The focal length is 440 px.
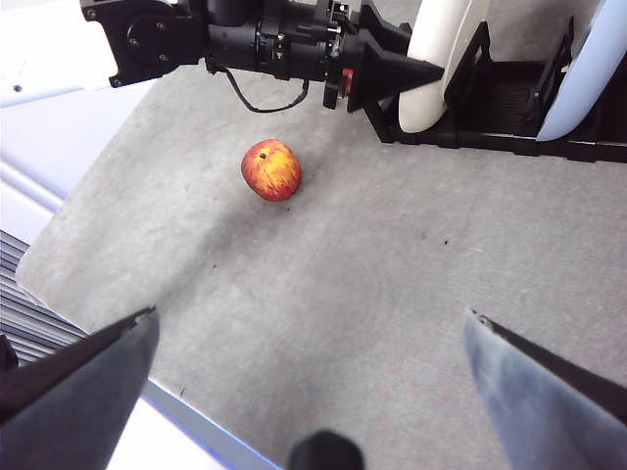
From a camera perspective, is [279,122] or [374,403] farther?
[279,122]

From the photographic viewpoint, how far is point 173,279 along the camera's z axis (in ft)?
1.96

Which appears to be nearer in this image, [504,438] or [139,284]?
[504,438]

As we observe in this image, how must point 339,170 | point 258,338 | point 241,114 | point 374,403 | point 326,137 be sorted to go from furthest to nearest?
point 241,114 → point 326,137 → point 339,170 → point 258,338 → point 374,403

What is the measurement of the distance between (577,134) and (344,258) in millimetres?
250

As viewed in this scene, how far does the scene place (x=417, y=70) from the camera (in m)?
0.38

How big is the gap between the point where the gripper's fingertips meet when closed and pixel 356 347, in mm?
302

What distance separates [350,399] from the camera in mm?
400

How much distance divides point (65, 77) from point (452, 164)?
0.37 metres

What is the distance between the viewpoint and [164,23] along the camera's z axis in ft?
1.06

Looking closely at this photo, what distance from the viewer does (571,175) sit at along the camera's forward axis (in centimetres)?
41.1

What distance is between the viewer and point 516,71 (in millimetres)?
489

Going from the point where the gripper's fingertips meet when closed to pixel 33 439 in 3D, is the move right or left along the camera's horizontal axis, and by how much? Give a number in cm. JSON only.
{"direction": "left", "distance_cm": 5.0}

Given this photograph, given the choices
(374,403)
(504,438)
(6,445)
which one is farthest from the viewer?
(374,403)

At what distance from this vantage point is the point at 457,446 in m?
0.34

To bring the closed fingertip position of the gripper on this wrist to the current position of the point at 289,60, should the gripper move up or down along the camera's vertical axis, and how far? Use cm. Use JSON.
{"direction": "up", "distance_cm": 16.7}

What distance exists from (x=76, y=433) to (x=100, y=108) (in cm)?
151.3

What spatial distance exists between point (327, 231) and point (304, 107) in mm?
239

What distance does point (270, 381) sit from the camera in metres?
0.45

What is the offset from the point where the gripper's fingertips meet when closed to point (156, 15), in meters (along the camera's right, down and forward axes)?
(-0.119, -0.183, 0.185)

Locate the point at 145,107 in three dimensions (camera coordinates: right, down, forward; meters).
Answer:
(-0.363, -0.261, 0.915)

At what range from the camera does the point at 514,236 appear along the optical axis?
1.333 feet

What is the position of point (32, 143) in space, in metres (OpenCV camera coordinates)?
(-0.864, -0.271, 1.329)

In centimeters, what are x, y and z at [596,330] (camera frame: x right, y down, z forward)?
(20.9, 7.4, 33.8)

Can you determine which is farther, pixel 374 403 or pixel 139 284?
pixel 139 284

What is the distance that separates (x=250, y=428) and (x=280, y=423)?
0.112 ft

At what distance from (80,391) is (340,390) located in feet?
1.13
